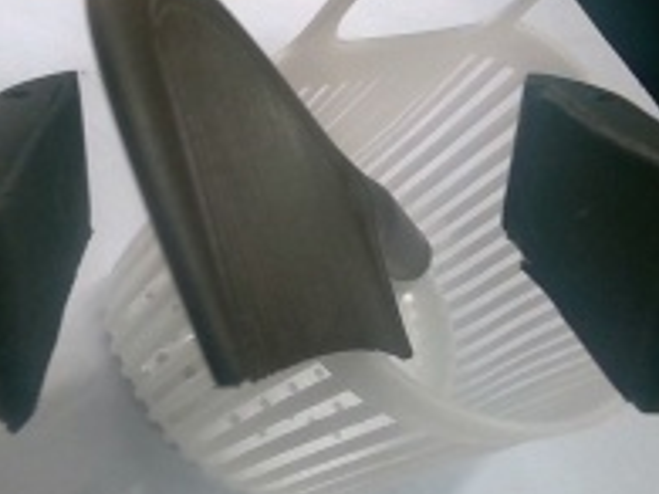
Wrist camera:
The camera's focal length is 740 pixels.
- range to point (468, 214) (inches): 9.8
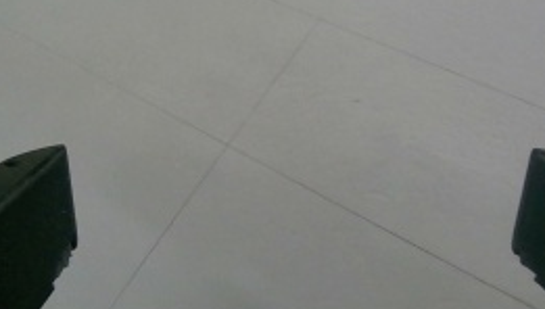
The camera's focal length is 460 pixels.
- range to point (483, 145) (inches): 8.4
